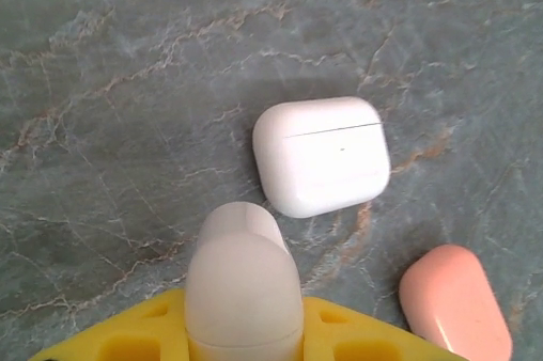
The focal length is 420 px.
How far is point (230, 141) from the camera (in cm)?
16.4
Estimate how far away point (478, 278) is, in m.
0.185
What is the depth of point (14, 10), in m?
0.137
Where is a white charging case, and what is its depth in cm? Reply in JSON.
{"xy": [320, 150], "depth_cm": 15.7}
